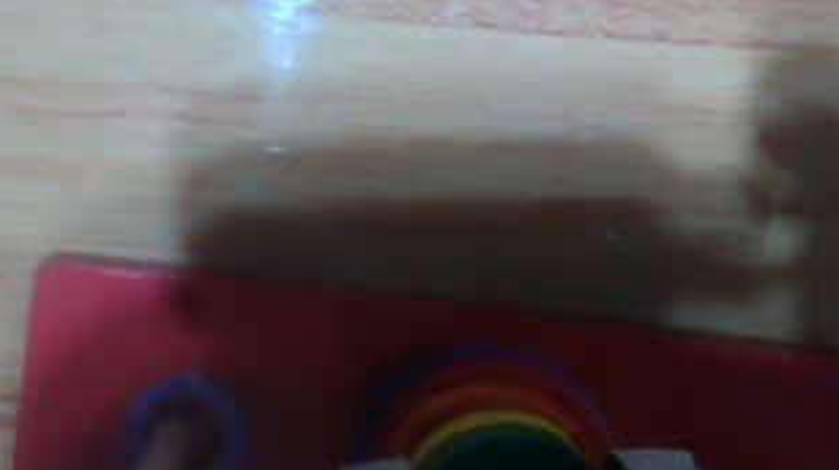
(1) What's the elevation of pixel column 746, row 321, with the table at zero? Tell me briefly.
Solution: Measured up from the table, pixel column 746, row 321 is at 0.0 centimeters.
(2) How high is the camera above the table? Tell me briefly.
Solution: The camera is 24.4 centimeters above the table.
